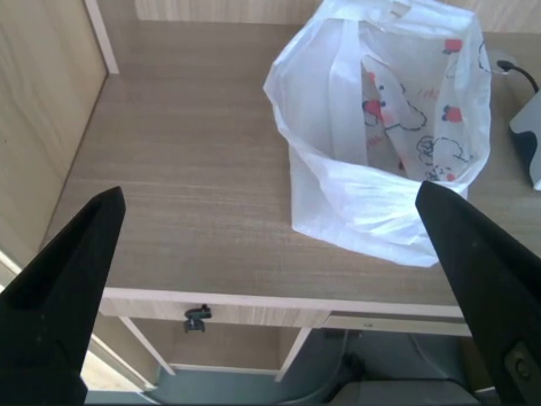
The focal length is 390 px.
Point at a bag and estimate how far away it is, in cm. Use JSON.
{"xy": [377, 85], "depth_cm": 48.4}
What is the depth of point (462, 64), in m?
0.412
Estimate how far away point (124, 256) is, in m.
0.380
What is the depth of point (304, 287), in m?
0.360
